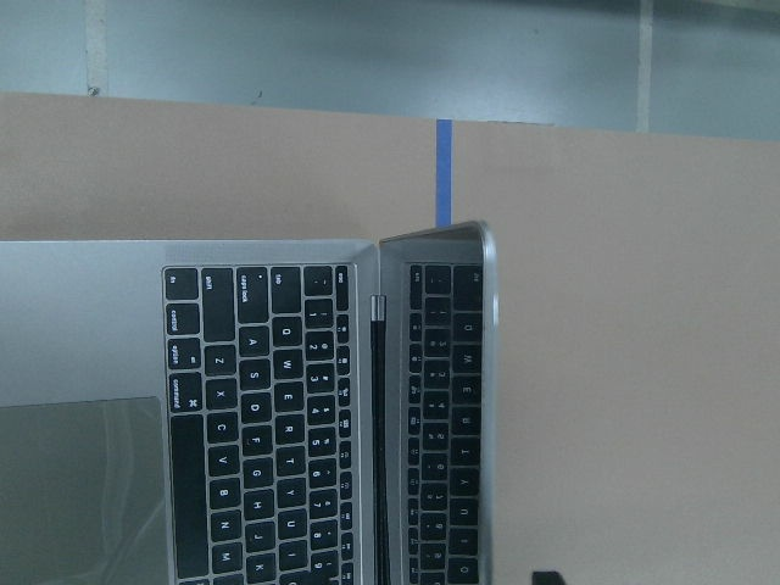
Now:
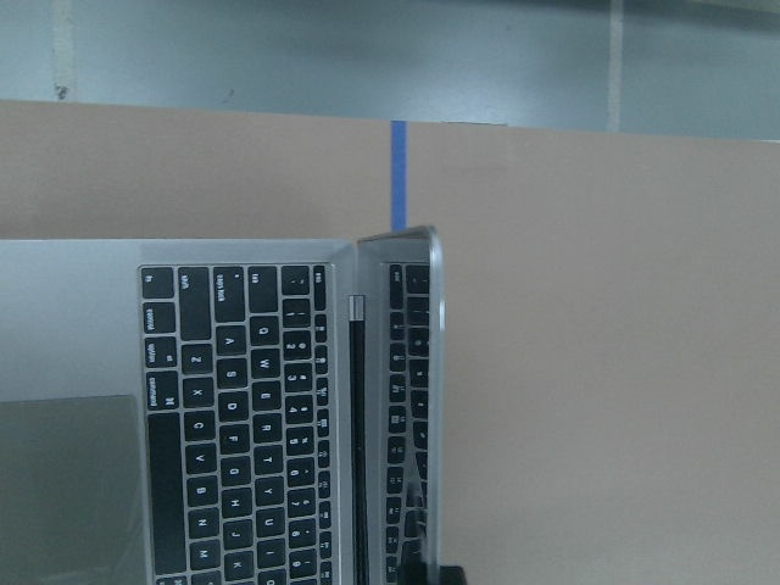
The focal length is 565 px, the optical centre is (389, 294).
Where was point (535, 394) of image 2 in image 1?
[578, 400]
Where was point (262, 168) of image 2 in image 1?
[307, 165]
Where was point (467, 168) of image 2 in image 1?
[513, 168]
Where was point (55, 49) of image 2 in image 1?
[88, 49]
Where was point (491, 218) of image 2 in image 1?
[537, 219]
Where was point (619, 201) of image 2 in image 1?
[667, 203]
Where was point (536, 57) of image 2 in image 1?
[565, 61]
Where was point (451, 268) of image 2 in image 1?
[495, 269]
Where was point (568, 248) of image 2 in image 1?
[614, 250]
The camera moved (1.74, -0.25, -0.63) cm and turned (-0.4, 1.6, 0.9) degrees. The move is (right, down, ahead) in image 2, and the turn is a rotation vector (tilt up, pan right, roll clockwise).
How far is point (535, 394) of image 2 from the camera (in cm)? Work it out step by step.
In image 1: (578, 400)
Lens distortion: small
Corrected for the turn = (578, 400) rotated by (0.4, -1.6, -0.9) degrees = (562, 392)
Parallax in x = 562 - 535 = 27 px
Pixels from centre = 562 - 389 = 173 px
Depth = (focal length × move right - pixels from centre × move ahead) / parallax = (565 × 1.74 - 173 × (-0.63)) / 27 = (983.1 - (-108.99)) / 27 = 1092.09 / 27 = 40.4 cm
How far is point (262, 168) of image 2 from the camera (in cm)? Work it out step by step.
In image 1: (307, 165)
Lens distortion: small
Corrected for the turn = (307, 165) rotated by (0.4, -1.6, -0.9) degrees = (289, 162)
Parallax in x = 289 - 262 = 27 px
Pixels from centre = 289 - 389 = -100 px
Depth = (focal length × move right - pixels from centre × move ahead) / parallax = (565 × 1.74 - (-100) × (-0.63)) / 27 = (983.1 - 63) / 27 = 920.1 / 27 = 34.1 cm
